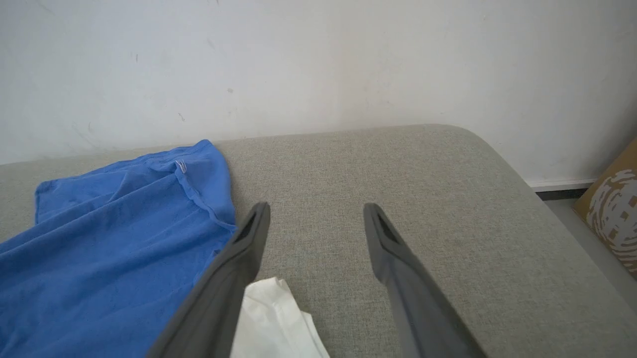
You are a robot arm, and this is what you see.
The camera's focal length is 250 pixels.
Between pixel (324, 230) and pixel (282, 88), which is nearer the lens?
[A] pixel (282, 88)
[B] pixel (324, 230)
B

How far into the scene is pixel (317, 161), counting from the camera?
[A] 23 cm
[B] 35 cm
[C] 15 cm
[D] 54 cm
B

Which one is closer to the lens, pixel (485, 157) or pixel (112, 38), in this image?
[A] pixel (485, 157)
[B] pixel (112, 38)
A

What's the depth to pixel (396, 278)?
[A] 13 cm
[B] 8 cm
B

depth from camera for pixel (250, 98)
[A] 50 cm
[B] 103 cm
A

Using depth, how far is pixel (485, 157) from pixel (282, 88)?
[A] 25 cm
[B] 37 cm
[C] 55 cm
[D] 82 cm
B

